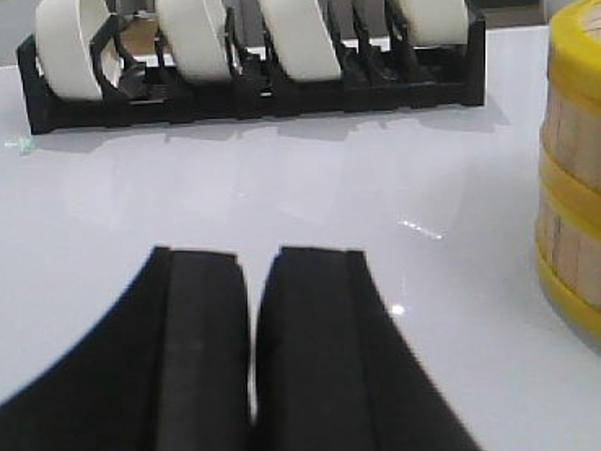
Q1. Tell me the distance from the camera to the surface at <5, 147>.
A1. 67.5 centimetres

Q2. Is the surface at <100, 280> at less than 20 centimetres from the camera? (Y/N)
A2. N

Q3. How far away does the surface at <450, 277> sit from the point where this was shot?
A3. 47.2 centimetres

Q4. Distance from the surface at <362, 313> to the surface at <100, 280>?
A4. 40.2 centimetres

